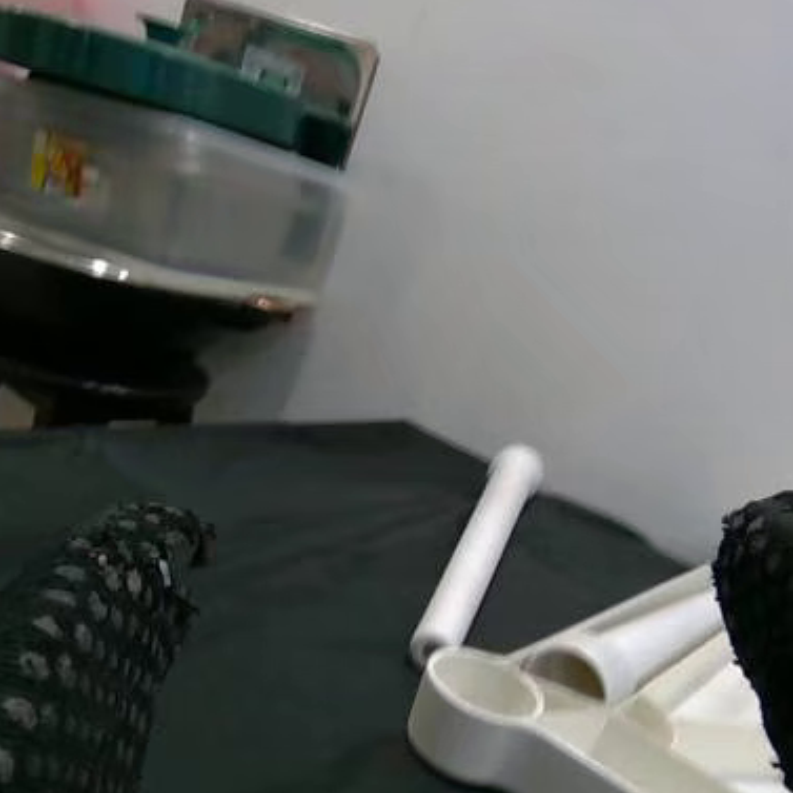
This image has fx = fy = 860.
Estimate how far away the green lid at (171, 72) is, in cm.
72.3
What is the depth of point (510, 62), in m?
0.84
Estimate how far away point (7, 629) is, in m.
0.07
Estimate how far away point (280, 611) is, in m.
0.44
